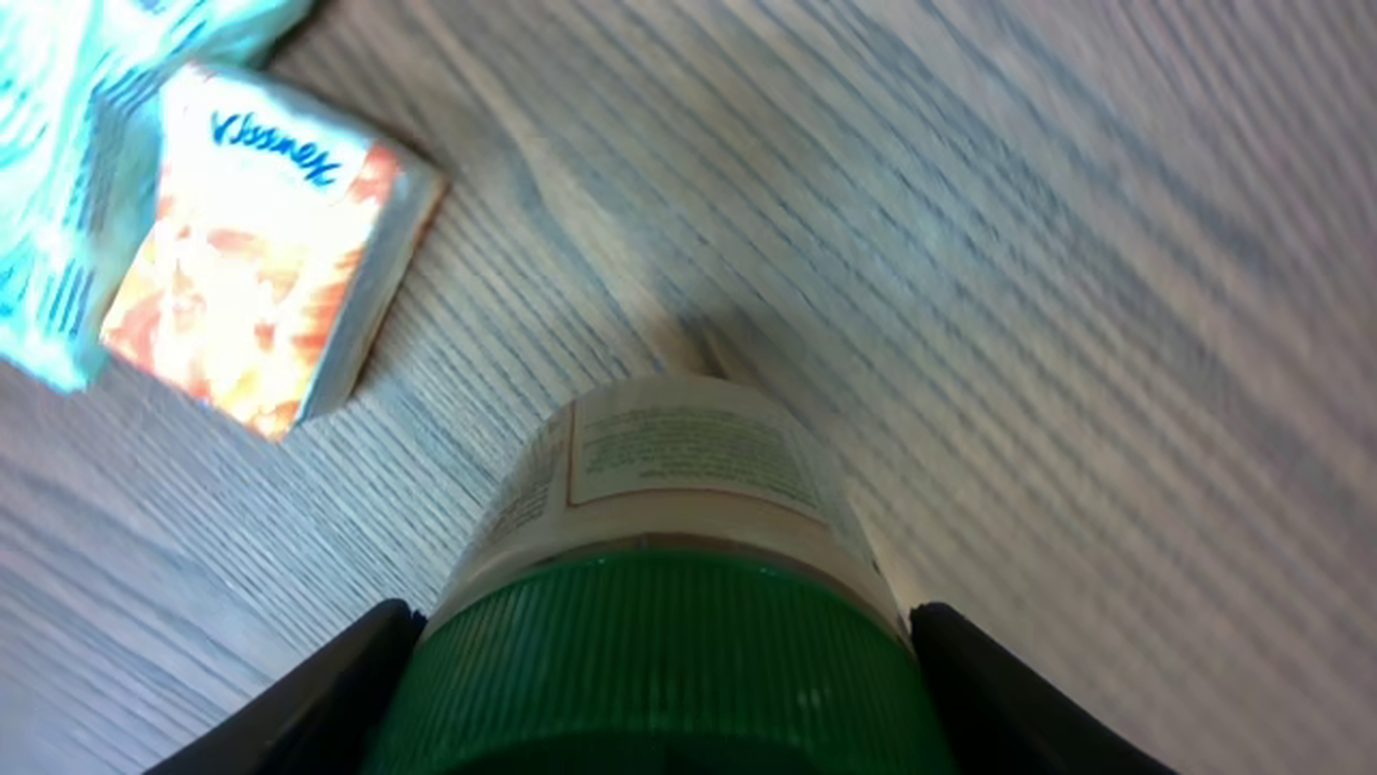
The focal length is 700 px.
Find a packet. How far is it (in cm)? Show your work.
Position in the image: (297, 196)
Endpoints: (186, 390), (320, 103)
Size in pixels = sqrt((320 - 186)^2 + (390 - 103)^2) = 317 px
Actual size ≈ 7.4 cm
Depth = focal length * actual size / size in pixels = 700 * 7.4 / 317 = 16.3 cm
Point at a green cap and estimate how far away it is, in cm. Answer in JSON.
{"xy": [652, 659], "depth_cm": 6.2}
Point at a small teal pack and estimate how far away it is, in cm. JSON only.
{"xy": [93, 52], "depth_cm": 14.4}
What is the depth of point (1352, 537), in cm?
18.9
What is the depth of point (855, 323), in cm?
18.1
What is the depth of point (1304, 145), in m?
0.17
